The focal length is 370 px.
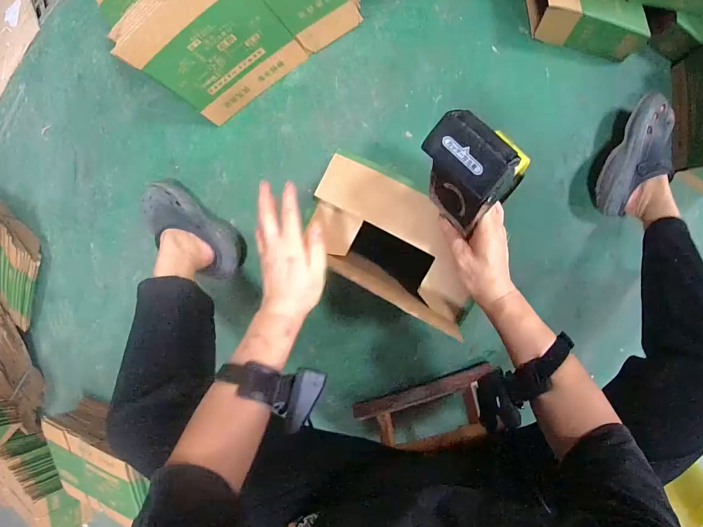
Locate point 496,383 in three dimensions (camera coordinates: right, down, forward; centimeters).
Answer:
(16.2, 12.8, 37.0)

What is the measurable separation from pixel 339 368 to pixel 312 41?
0.610m

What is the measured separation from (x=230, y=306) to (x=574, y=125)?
740mm

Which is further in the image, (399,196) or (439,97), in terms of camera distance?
(439,97)

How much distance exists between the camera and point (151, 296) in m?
0.523

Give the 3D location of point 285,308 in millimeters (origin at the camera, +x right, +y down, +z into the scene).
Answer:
(-64, 45, 362)

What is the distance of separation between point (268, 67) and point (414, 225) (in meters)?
0.422

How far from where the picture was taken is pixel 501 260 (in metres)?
0.361

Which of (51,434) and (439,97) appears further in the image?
(51,434)

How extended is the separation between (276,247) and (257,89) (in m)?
0.413

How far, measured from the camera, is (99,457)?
2.074 ft

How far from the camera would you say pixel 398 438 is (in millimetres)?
643

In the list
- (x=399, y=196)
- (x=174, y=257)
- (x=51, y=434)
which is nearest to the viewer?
(x=399, y=196)

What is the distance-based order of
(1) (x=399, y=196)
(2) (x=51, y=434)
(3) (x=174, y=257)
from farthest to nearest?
(2) (x=51, y=434) > (3) (x=174, y=257) > (1) (x=399, y=196)

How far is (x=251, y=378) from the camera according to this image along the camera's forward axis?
0.326 metres

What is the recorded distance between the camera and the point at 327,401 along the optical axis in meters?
0.691

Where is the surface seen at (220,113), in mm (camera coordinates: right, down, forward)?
(-242, -292, 640)

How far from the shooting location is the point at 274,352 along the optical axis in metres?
0.345

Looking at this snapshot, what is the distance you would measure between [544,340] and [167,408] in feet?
1.354

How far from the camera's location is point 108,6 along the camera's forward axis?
49.1cm

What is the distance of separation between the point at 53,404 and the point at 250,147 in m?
1.136

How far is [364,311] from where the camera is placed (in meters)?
0.680
